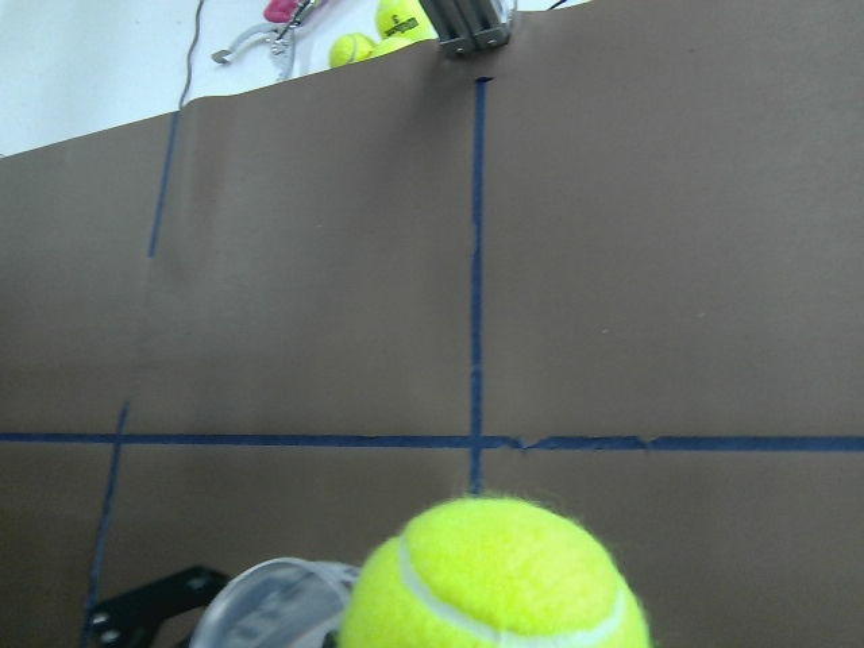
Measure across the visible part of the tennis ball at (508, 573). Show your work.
Actual size ≈ 5.6 cm
Edge pixels: (361, 573), (618, 573)
Apparent size = 618 - 361 = 257 px
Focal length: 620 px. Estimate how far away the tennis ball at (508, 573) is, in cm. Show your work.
Distance = focal length * actual size / apparent size = 620 * 5.6 / 257 = 13.5 cm
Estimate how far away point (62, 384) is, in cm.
72.2
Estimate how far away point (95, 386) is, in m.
0.70
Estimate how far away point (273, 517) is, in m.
0.56
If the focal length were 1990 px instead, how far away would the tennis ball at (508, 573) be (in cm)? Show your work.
Distance = focal length * actual size / apparent size = 1990 * 5.6 / 257 = 43.4 cm
